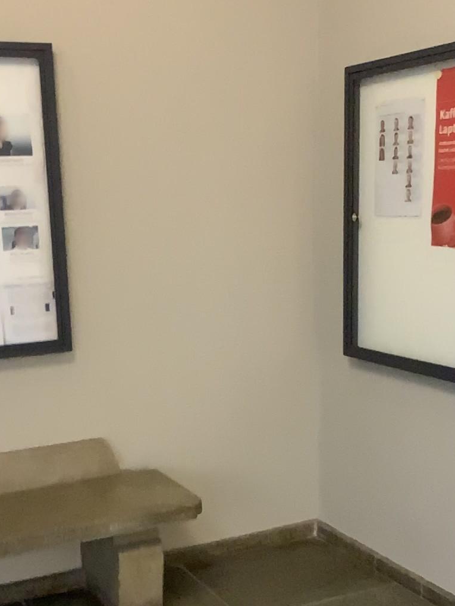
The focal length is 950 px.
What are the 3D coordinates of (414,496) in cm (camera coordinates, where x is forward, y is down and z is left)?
(364, 75, -72)

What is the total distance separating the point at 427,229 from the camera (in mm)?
3459

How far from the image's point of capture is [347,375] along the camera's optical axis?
13.1ft

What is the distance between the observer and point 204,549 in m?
4.02

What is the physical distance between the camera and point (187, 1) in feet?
12.4

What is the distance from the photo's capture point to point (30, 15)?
3520 millimetres

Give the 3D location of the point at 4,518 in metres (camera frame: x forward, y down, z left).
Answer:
(3.29, 0.76, 0.79)

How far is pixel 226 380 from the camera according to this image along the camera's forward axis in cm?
403

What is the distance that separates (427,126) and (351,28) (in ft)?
2.09

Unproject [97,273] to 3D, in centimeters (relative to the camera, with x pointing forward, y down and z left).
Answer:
(374, -11, 51)

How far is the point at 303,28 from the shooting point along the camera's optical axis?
4.02 metres

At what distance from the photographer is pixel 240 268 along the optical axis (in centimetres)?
401

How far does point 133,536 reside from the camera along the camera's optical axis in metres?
3.37
